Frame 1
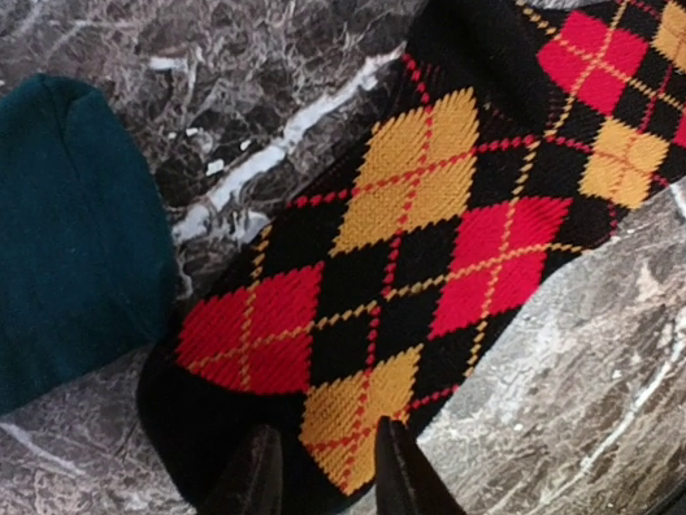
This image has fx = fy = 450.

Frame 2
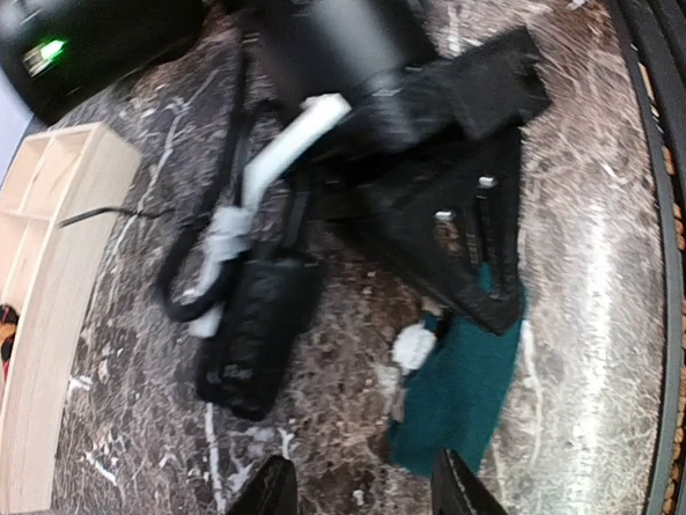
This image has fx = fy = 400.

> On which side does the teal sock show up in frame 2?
right
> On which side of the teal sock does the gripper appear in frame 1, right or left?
right
